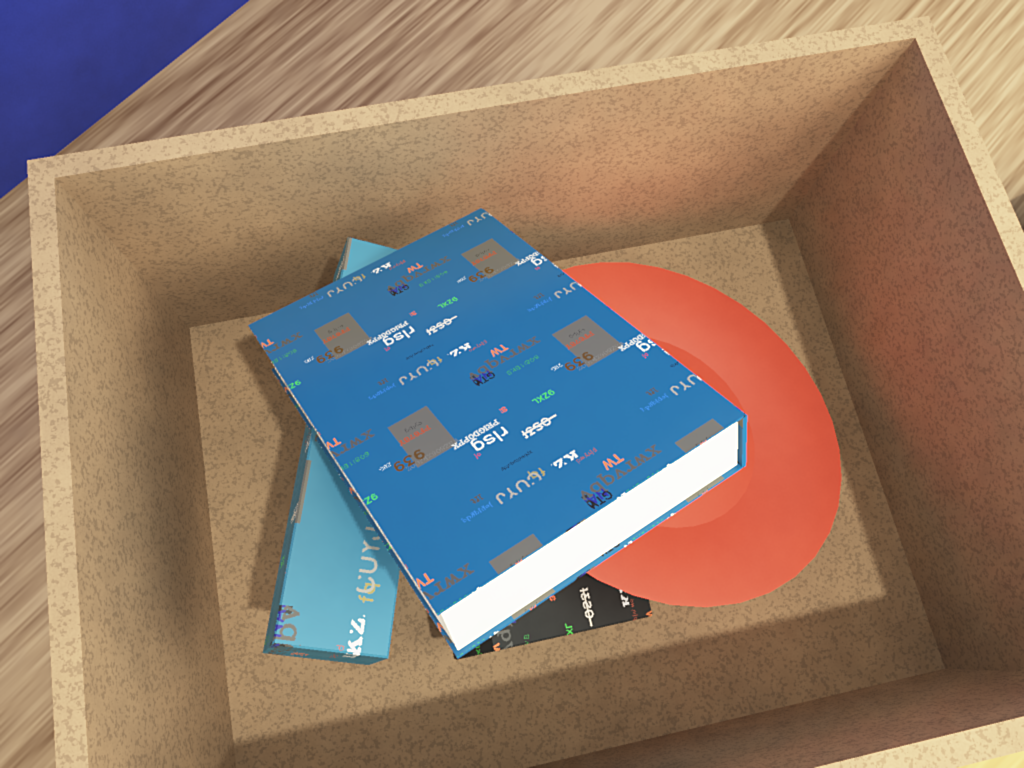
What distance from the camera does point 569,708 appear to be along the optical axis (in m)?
0.45

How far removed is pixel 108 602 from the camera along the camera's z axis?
32.1 cm

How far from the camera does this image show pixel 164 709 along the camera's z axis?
35.5 cm

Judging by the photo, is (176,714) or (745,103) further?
(745,103)

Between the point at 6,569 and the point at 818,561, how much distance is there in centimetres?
45.0

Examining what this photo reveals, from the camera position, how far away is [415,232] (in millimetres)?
455

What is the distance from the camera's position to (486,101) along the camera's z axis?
0.36m

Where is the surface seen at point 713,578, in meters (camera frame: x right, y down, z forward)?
(0.095, 0.092, 0.398)

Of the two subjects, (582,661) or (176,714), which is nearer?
(176,714)

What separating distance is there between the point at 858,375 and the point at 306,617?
0.34 metres

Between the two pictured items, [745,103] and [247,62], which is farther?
[247,62]

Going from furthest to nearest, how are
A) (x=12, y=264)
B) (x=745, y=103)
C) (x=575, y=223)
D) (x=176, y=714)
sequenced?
(x=12, y=264) > (x=575, y=223) > (x=745, y=103) > (x=176, y=714)

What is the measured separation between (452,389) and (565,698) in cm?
21.6

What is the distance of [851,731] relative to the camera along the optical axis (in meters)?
0.34

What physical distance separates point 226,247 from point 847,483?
36.7 cm

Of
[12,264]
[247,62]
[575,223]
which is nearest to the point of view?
[575,223]

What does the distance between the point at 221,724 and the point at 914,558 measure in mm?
379

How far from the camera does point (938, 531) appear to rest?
0.44 metres

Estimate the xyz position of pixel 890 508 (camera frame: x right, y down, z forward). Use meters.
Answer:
(0.217, 0.071, 0.484)

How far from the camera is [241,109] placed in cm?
55.7

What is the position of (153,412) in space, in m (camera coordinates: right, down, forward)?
(-0.175, 0.014, 0.413)

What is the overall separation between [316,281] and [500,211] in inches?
4.55

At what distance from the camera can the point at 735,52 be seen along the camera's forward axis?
1.235 ft
